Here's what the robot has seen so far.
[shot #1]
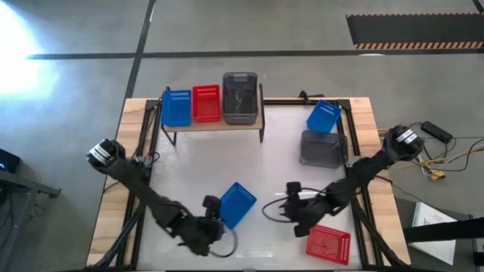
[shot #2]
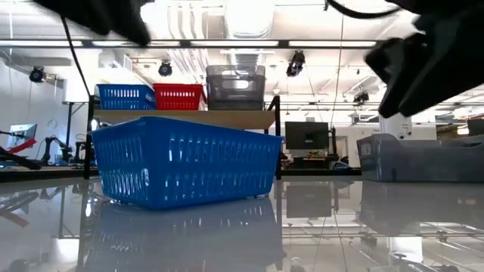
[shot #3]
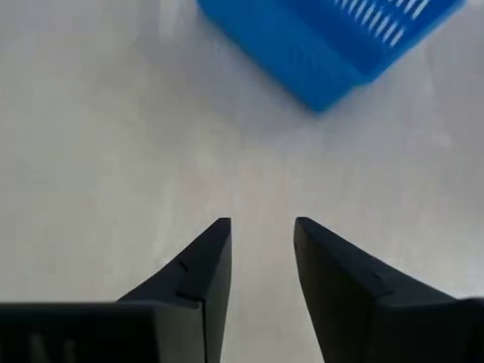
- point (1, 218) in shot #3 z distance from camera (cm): 16.2
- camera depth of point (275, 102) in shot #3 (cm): 20.7
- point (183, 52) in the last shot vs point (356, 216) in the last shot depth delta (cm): 3.3
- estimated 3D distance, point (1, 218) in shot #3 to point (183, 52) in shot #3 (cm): 14.1
